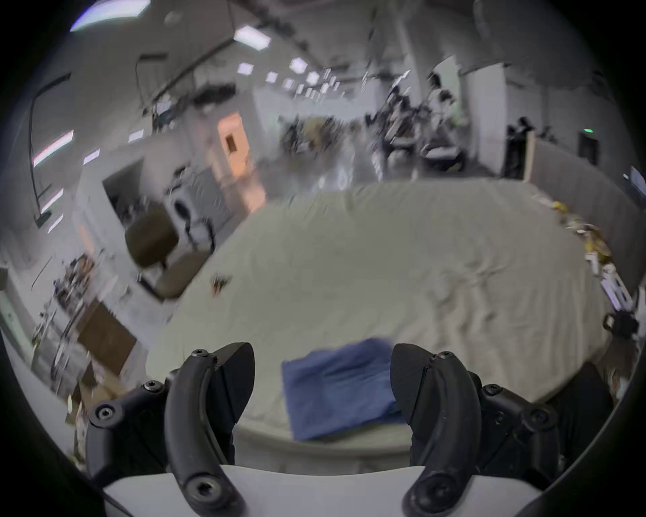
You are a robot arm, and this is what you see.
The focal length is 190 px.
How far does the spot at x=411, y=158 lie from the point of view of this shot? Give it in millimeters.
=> 3335 millimeters
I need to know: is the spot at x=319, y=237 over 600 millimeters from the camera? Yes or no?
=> yes
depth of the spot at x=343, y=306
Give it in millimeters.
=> 466 millimeters
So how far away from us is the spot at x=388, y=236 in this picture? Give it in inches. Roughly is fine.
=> 25 inches
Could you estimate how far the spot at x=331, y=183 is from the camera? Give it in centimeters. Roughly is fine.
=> 299 centimeters
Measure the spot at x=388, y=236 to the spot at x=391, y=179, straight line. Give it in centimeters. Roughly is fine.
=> 240 centimeters
